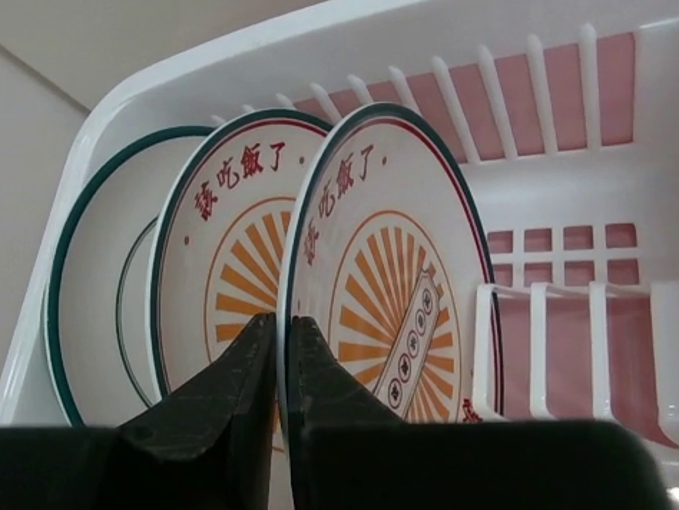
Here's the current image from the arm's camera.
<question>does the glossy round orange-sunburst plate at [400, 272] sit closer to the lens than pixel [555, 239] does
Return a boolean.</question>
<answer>True</answer>
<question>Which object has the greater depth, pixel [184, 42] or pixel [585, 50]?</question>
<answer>pixel [184, 42]</answer>
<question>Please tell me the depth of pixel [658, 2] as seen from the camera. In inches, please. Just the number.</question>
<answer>8</answer>
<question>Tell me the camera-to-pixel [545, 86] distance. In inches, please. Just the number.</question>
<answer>10</answer>
